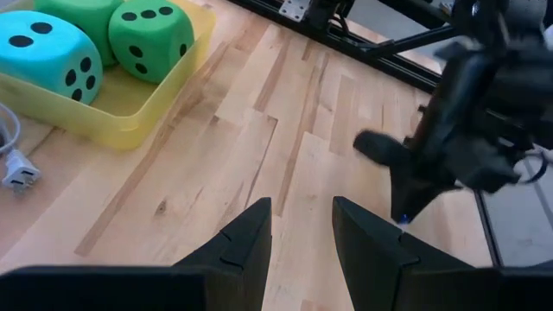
1. How much further along its pointing direction must the tool tip go to reach the level of the plug in centimetres? Tell me briefly.
That'd be 13.5 centimeters.
2. The green die @ <150, 25> is to the right of the end effector, true? Yes or no?
no
3. Relative to the gripper, is the plug on the left? Yes or no?
yes
4. Along the approach direction, how far is the green die @ <150, 25> past the fingertips in centimetres? Tell me briefly.
Around 26.0 centimeters forward.
5. From what the wrist cam shows, up or down to be dead-on the green die @ <150, 25>? Tell me briefly.
Shift up.
